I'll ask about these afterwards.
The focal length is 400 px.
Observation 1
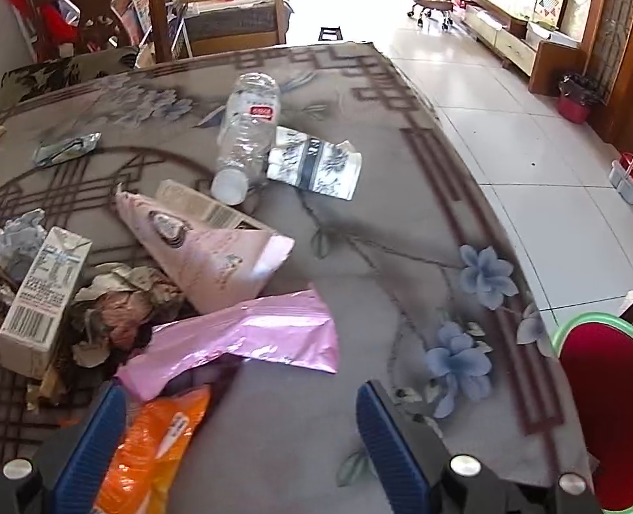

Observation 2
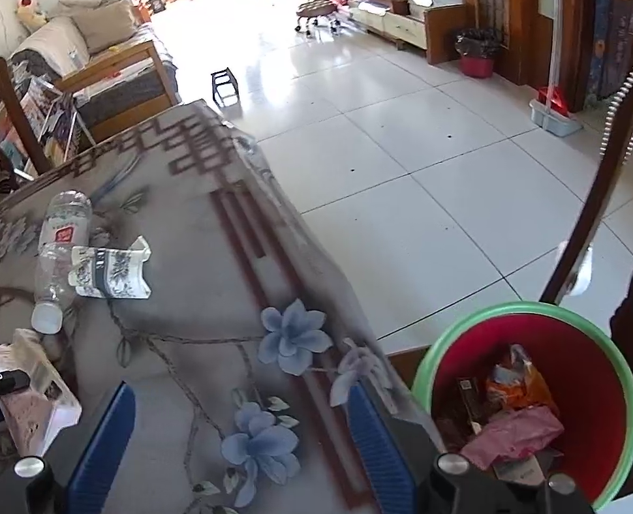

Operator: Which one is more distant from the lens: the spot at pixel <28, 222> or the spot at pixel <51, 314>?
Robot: the spot at pixel <28, 222>
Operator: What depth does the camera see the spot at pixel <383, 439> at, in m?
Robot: 0.091 m
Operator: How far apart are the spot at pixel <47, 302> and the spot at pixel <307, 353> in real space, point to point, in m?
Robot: 0.258 m
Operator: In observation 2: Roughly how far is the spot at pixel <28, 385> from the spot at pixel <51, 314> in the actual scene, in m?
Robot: 0.091 m
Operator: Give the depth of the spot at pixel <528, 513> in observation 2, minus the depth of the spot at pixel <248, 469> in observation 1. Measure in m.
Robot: -0.166 m
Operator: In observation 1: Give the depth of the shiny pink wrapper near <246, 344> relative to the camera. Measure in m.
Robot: 0.252 m
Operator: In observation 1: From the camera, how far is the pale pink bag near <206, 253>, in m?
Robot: 0.278 m
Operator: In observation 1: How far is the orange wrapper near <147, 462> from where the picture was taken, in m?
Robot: 0.182 m
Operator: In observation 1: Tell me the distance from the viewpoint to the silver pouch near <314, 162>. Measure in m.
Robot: 0.359 m
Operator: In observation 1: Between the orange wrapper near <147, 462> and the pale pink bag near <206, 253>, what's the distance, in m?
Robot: 0.149 m
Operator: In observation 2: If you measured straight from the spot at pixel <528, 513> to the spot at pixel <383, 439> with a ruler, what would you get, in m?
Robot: 0.041 m
